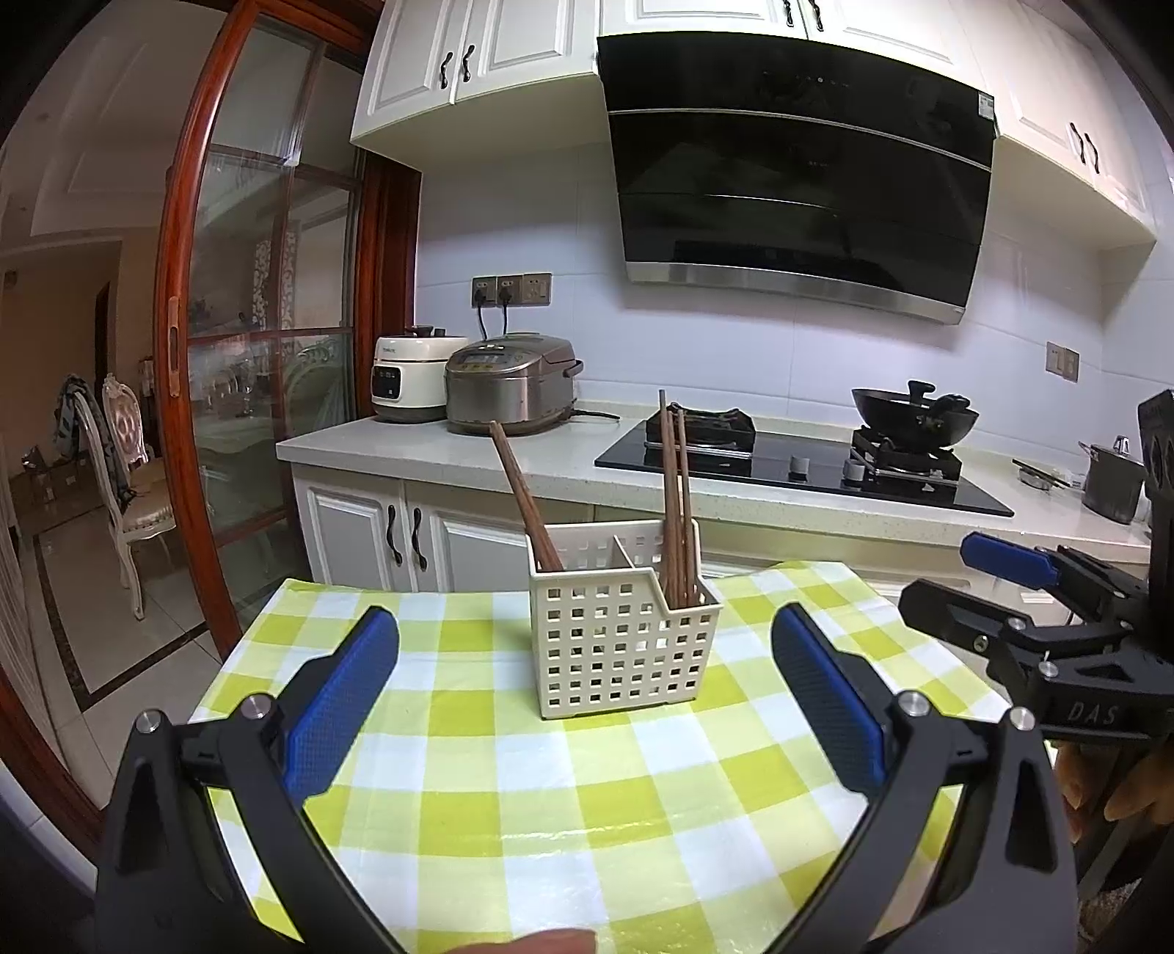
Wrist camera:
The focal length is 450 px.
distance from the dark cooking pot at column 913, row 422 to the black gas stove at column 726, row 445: 15.2 inches.
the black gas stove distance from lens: 33.3 inches.
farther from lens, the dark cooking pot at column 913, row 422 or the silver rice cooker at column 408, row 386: The silver rice cooker.
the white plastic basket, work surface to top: 5.8 inches.
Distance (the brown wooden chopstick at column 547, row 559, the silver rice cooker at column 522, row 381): 25.6 inches.
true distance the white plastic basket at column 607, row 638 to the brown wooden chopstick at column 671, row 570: 3.4 inches.
